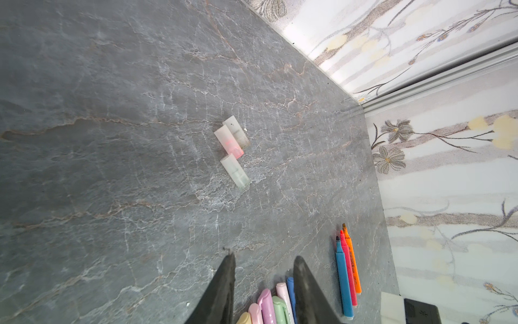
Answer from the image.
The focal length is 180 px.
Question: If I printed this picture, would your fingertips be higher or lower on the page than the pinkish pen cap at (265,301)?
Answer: higher

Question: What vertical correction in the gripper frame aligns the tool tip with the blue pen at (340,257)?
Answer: down by 19.2cm

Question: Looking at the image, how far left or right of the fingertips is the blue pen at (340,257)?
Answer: right by 13.4cm

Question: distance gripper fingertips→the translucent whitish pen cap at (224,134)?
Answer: 12.8cm

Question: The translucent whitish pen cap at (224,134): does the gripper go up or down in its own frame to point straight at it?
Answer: up

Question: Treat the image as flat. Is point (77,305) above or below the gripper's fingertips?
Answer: below

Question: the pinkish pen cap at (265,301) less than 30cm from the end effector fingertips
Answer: yep

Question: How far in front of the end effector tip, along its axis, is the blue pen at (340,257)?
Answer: 14.6cm

